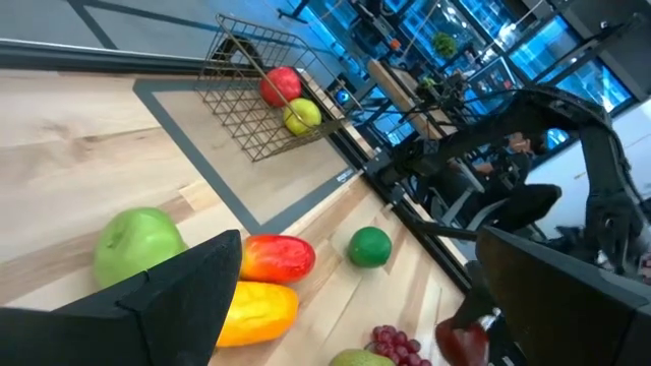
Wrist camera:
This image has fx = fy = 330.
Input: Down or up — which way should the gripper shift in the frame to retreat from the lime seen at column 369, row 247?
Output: up
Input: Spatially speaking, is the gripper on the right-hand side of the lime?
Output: no
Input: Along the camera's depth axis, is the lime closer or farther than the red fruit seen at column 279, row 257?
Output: farther
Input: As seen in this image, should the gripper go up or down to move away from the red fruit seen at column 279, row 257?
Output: up
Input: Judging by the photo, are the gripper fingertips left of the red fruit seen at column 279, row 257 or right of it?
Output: right
